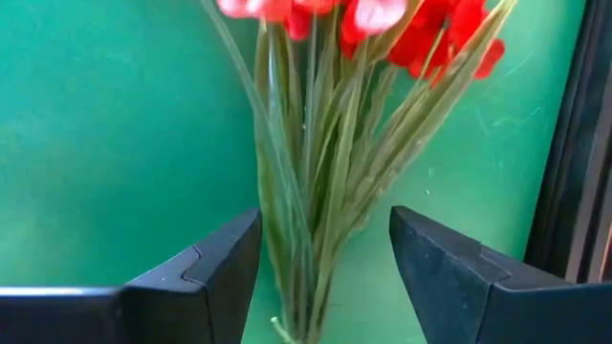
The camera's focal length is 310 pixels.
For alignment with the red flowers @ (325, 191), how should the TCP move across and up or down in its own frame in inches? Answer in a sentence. For a straight-on approach to the red flowers @ (325, 191), shift the end effector 0.1 inches to the left and 0.4 inches up.
